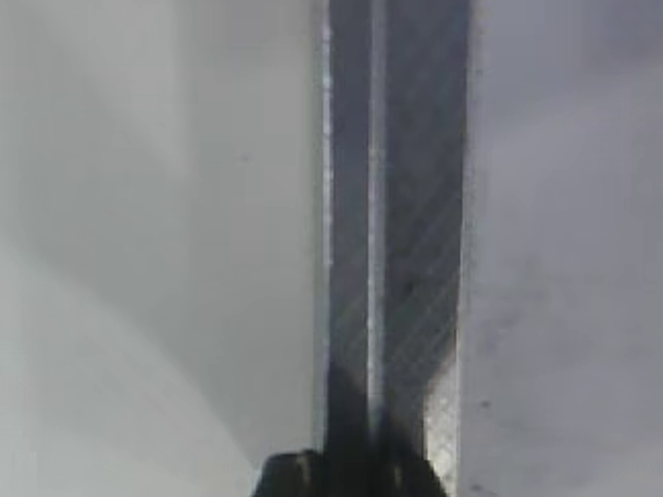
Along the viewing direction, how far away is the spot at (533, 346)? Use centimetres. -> Looks like 13.2 centimetres.
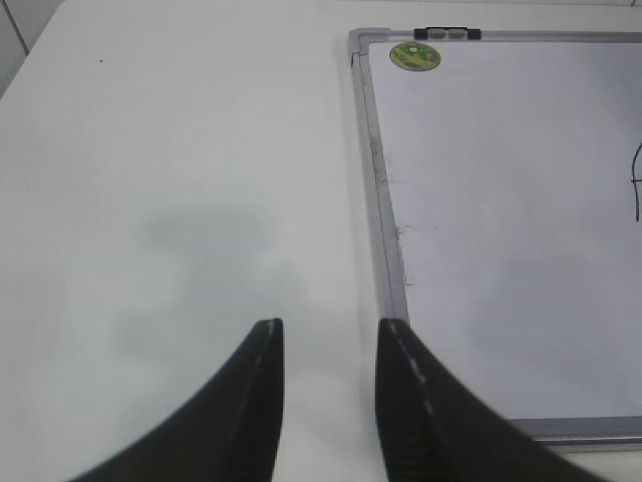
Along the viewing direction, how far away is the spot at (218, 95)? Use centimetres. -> Looks like 49.4 centimetres.
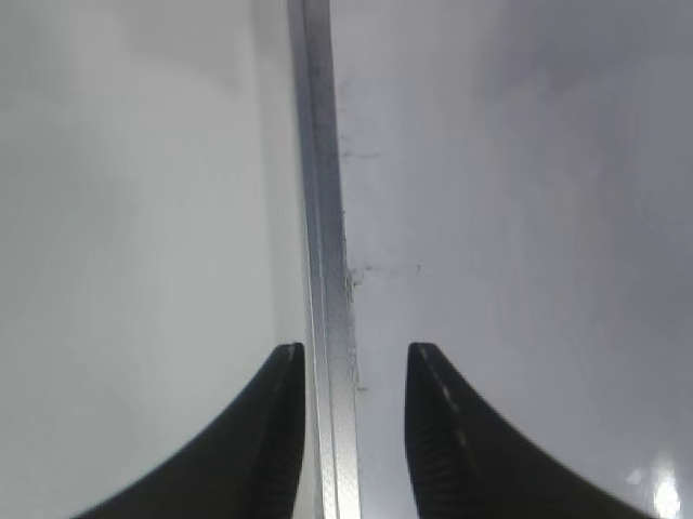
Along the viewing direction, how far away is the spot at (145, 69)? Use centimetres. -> Looks like 22.8 centimetres.
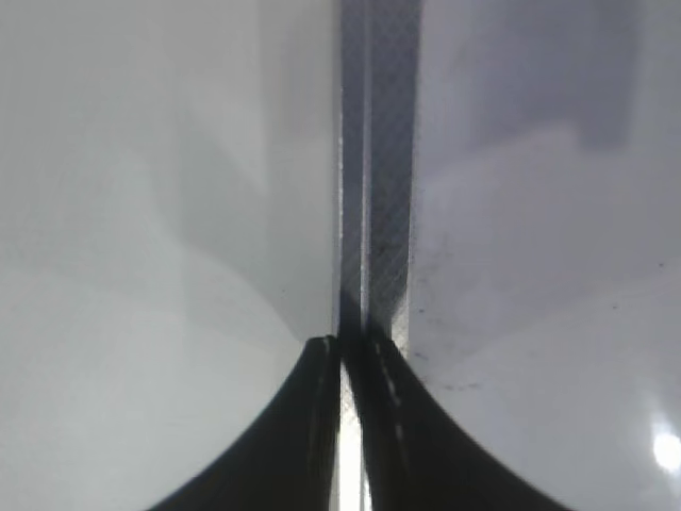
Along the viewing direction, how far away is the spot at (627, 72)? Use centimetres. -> Looks like 12.3 centimetres.
